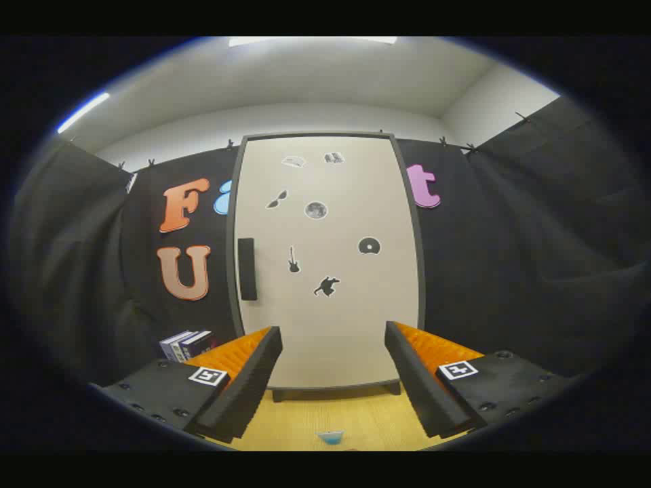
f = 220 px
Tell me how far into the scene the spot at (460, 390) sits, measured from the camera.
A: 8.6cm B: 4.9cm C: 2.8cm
B
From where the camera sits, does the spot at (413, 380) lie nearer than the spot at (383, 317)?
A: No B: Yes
B
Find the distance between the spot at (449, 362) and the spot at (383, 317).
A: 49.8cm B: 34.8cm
B
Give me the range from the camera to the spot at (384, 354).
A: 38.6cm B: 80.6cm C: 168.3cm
A
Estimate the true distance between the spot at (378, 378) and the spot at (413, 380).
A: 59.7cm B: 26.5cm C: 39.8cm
C
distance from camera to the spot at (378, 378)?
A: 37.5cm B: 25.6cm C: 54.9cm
A
